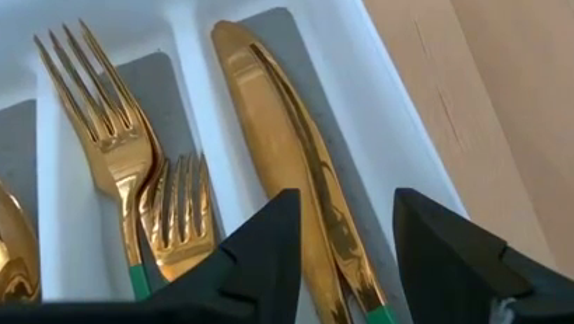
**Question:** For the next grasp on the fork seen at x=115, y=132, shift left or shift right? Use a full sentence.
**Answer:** To grasp the fork seen at x=115, y=132, the jaws have to slide left.

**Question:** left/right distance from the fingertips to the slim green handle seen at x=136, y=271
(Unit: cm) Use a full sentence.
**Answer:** Measured sideways from the fingers, the position of the slim green handle seen at x=136, y=271 is 7.1 cm left.

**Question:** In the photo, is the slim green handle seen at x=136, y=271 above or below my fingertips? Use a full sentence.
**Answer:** The slim green handle seen at x=136, y=271 appears below the fingertips in the photo.

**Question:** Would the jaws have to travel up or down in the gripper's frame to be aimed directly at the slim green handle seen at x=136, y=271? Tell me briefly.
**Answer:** Move the gripper down.

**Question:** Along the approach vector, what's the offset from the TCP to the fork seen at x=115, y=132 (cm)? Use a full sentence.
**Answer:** Counting only the direction the gripper points, the fork seen at x=115, y=132 is ahead of the jaw tips by 6.9 cm.

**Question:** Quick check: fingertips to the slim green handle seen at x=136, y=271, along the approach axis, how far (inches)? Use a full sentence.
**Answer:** Only counting the approach direction, the slim green handle seen at x=136, y=271 is forward of the fingertip plane by 1.5 in.

